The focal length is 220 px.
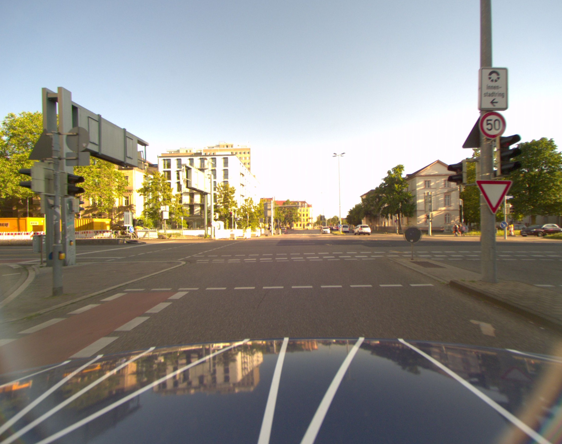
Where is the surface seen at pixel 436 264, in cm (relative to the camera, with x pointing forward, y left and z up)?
(842, -601, -166)

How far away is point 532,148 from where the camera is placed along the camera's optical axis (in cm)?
3729

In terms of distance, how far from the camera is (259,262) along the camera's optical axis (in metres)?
9.71

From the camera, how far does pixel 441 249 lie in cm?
1354

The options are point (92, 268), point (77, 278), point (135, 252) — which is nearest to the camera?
point (77, 278)

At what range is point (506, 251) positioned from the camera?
1198 centimetres

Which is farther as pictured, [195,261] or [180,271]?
[195,261]

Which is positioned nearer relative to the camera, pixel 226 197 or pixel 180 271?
pixel 180 271

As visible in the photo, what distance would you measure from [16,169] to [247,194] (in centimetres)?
4220

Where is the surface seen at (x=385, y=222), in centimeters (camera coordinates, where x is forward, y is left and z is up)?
(7111, -3359, -6)

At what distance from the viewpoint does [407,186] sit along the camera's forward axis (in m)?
48.5

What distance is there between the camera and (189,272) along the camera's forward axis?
8.20m

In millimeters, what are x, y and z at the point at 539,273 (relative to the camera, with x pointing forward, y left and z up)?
(6752, -8096, -1632)

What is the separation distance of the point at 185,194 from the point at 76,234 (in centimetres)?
2830

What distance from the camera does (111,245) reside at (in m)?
19.6

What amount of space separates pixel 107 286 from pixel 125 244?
16.5m

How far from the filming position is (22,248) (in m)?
18.6

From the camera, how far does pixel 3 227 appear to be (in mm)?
27412

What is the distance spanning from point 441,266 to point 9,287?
46.8 ft

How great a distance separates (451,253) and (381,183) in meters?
46.7

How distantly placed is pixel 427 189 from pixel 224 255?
169 ft

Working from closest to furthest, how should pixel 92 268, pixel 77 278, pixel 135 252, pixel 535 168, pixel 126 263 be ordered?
pixel 77 278, pixel 92 268, pixel 126 263, pixel 135 252, pixel 535 168

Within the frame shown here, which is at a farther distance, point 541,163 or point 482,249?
point 541,163
